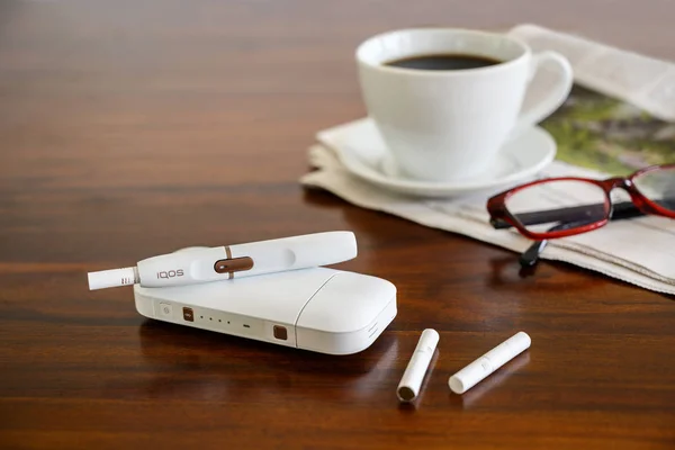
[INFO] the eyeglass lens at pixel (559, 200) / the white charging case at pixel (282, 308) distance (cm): 19.6
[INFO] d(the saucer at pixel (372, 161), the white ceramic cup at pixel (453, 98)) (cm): 8.3
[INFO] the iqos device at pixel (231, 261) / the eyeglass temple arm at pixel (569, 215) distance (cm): 18.5
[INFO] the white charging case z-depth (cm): 58.3
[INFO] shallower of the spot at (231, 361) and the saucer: spot at (231, 361)
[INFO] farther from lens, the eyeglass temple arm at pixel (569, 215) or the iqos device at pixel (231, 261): eyeglass temple arm
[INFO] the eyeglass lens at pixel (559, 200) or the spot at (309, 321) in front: spot at (309, 321)
